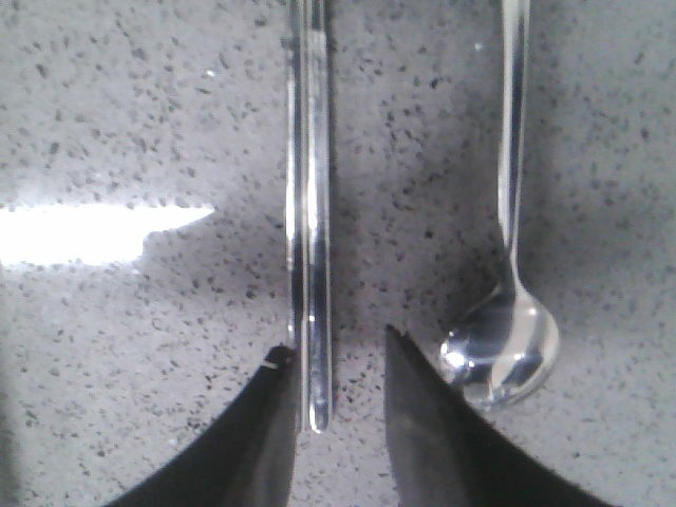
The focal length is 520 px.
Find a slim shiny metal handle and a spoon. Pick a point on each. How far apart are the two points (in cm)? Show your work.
Slim shiny metal handle: pixel (308, 238), depth ≈ 14.7 cm
Spoon: pixel (499, 353), depth ≈ 15.7 cm
Offset across the image ≈ 6.6 cm
Depth offset = 15.7 − 14.7 = 1.0 cm
Distance = √(offset across the image² + depth offset²) = √(6.6² + 1.0²) = 6.7 cm
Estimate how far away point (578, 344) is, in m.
0.163
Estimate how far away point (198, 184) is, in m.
0.141
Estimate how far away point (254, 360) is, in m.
0.156
